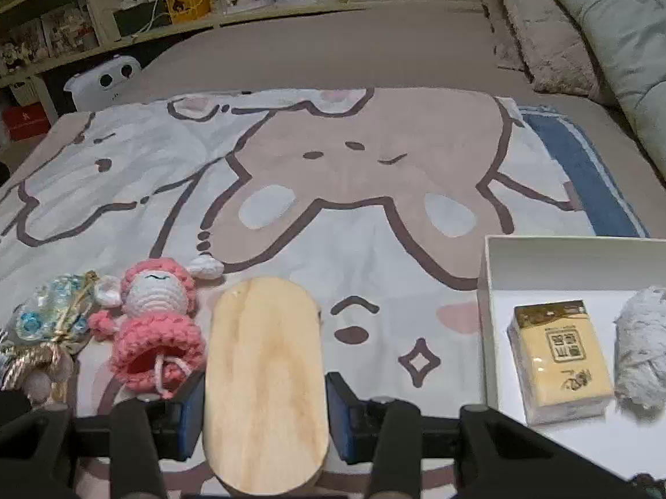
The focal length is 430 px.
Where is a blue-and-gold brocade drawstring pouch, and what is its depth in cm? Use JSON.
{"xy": [56, 314], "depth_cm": 31.1}
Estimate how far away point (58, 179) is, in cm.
51.6
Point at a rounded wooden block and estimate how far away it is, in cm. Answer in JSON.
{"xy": [264, 383], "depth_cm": 13.0}
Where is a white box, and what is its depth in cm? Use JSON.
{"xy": [605, 256], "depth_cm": 23.8}
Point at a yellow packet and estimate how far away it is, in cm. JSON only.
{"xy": [559, 360], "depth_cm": 20.6}
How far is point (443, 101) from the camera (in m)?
0.483
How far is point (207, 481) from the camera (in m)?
0.229
